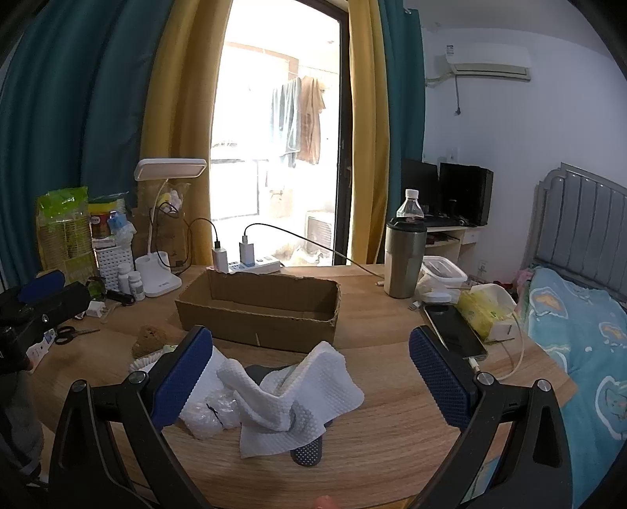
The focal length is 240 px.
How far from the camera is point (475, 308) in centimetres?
36.4

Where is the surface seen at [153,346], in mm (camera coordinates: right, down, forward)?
(-238, 137, 284)

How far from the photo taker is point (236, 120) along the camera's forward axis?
162.5cm

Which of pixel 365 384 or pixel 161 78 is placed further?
pixel 161 78

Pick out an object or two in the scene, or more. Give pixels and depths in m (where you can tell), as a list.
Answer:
- steel tumbler [404, 260]: 0.467 m
- phone [455, 329]: 0.362 m
- open cardboard box [258, 310]
- bed [581, 326]
- brown sponge [150, 339]: 0.290 m
- crumpled white cloth [297, 392]: 0.210 m

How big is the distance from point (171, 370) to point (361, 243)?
3.781ft

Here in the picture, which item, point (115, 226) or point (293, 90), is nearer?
point (115, 226)

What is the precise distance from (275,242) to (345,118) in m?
1.29

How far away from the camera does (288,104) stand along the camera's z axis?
5.220 ft

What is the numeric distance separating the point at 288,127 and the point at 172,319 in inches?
64.47

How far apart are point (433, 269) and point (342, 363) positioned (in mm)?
423

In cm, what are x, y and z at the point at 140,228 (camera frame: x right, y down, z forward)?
(-43.9, -6.6, 50.1)

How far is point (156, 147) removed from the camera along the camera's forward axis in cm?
55.2

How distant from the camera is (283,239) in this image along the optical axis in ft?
7.17

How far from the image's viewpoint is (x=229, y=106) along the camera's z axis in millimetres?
1547

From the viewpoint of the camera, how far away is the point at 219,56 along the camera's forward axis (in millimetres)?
533

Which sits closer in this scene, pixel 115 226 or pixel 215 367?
pixel 215 367

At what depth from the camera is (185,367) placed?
0.253ft
